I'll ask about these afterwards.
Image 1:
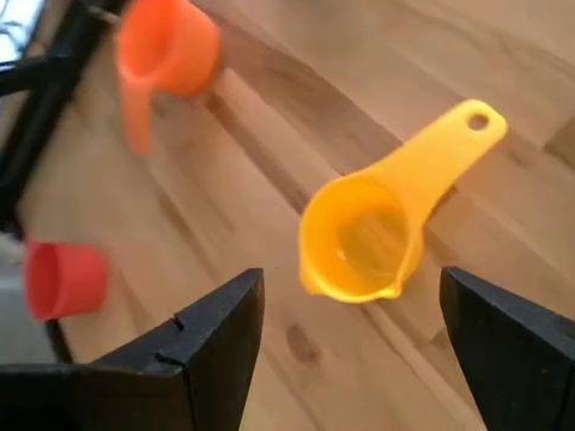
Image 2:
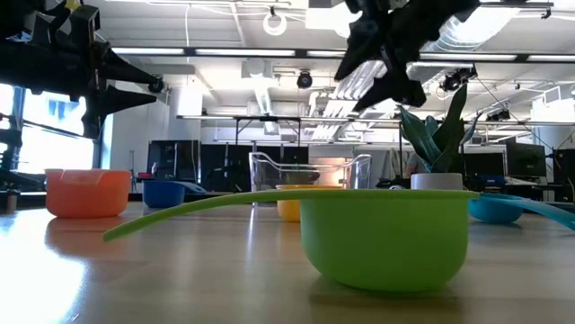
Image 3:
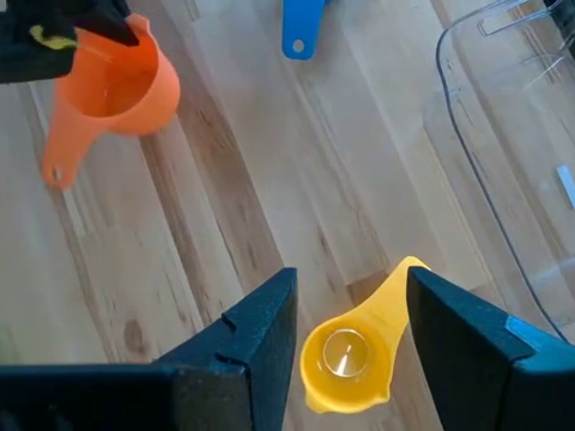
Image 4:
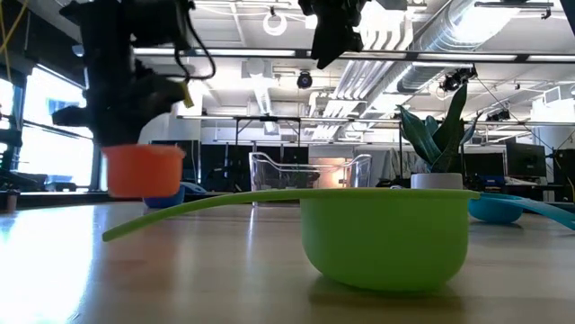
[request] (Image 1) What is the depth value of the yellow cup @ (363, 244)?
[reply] around 10.1 inches
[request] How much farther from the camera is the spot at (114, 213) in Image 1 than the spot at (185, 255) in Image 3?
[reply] 2.7 inches
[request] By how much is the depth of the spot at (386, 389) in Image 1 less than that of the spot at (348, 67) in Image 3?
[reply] 5.0 inches
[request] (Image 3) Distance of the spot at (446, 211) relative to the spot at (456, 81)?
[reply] around 4.9 inches
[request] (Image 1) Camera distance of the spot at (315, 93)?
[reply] around 11.6 inches
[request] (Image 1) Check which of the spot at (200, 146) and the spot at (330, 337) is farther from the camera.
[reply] the spot at (200, 146)
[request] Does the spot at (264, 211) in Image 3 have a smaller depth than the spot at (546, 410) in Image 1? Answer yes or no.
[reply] no
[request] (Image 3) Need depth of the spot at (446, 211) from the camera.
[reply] around 13.2 inches
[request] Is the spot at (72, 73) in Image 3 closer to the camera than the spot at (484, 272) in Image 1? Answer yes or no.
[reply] no
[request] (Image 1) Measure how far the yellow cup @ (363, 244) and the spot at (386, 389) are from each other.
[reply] around 3.6 inches
